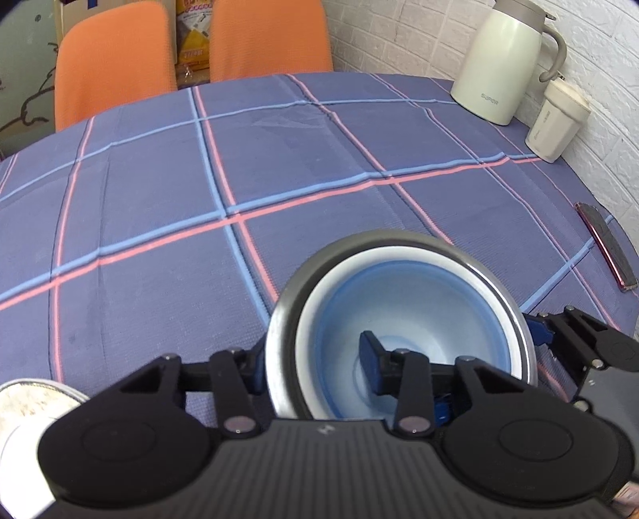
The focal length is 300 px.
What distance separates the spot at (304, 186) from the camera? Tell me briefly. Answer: About 24.1 cm.
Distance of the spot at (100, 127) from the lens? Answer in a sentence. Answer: It's about 26.1 cm away.
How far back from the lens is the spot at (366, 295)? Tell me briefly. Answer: Close to 14.3 cm.
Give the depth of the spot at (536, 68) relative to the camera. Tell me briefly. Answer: Estimated at 37.1 cm.
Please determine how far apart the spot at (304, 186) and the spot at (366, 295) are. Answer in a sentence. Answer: My estimate is 13.2 cm.
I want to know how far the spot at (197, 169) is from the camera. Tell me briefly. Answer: 23.6 cm from the camera.
